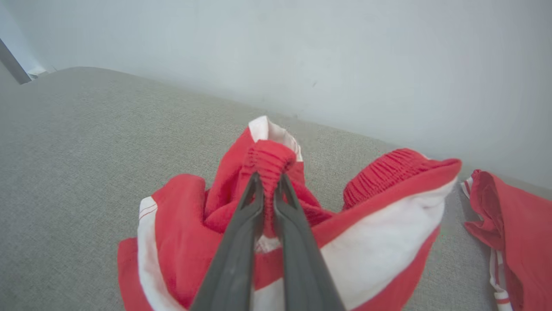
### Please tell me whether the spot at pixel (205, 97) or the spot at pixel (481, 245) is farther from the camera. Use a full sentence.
Checking the spot at pixel (205, 97) against the spot at pixel (481, 245), the farther from the camera turns out to be the spot at pixel (205, 97).

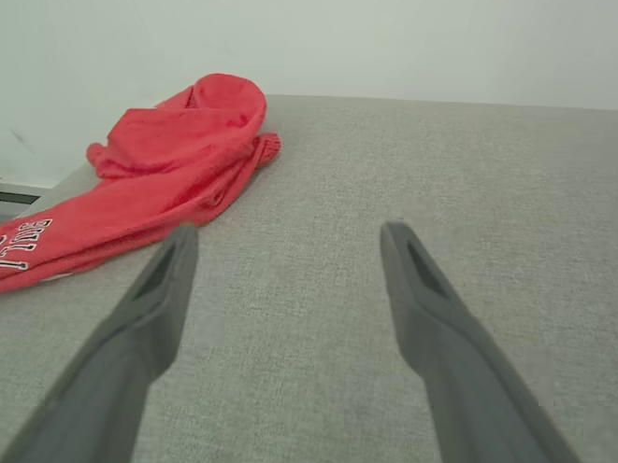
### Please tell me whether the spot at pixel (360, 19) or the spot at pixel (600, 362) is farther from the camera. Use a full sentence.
Checking the spot at pixel (360, 19) against the spot at pixel (600, 362), the farther from the camera turns out to be the spot at pixel (360, 19).

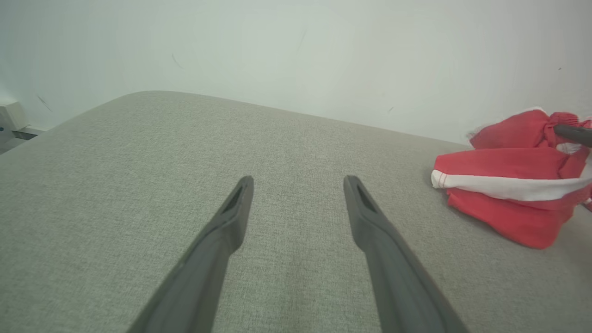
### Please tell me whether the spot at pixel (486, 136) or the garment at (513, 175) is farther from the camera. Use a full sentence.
Checking the spot at pixel (486, 136) against the garment at (513, 175), the farther from the camera turns out to be the spot at pixel (486, 136).

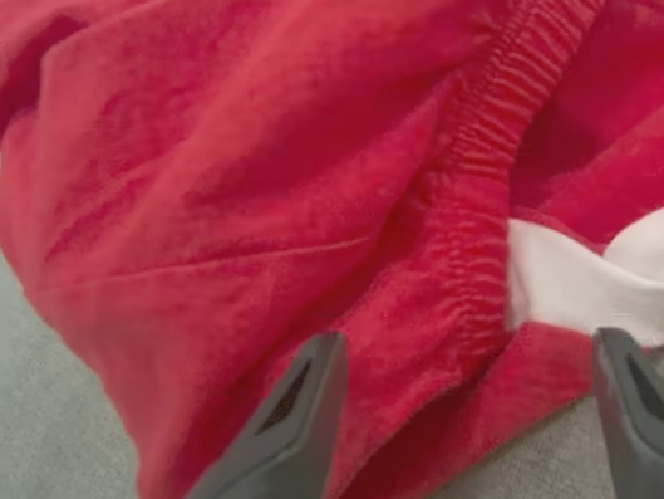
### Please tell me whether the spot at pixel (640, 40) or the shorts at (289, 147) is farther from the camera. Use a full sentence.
Checking the spot at pixel (640, 40) against the shorts at (289, 147), the farther from the camera turns out to be the spot at pixel (640, 40).

